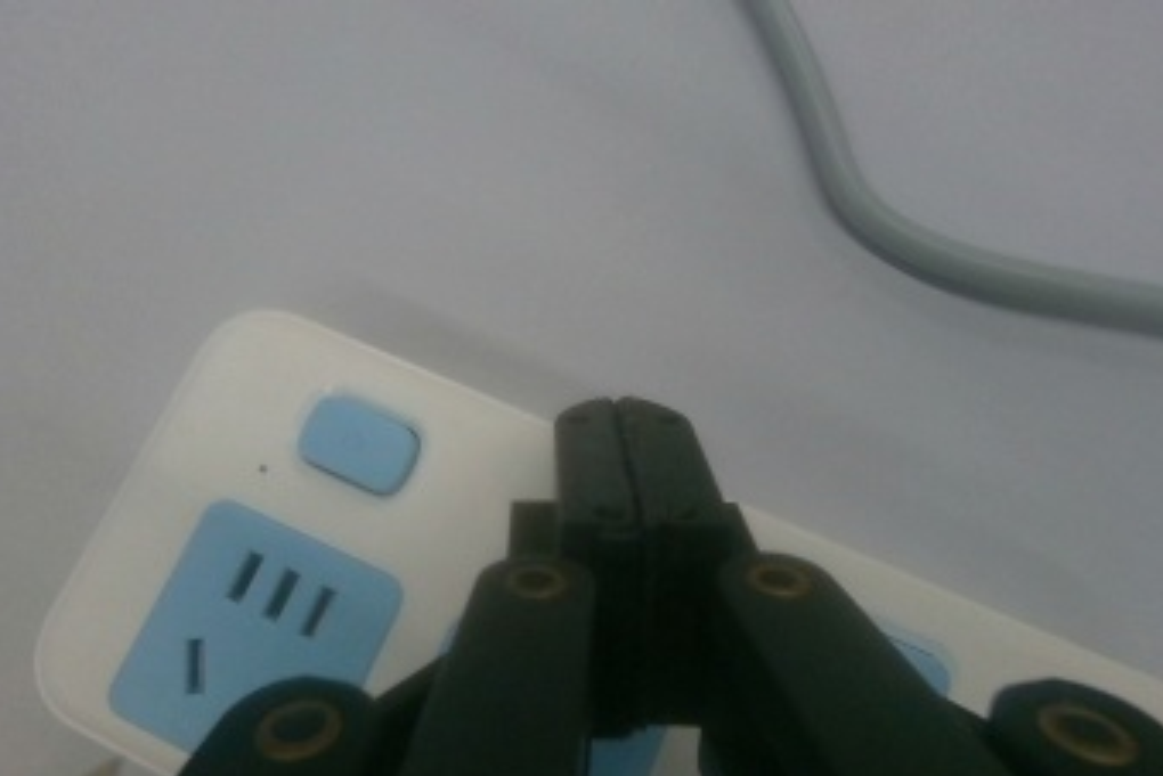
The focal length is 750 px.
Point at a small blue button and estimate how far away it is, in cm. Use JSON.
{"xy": [357, 442], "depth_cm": 11.5}
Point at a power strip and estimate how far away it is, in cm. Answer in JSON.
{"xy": [306, 524], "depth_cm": 11.3}
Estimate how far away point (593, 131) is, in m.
0.161
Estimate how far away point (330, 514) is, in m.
0.114
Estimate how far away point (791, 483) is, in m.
0.143
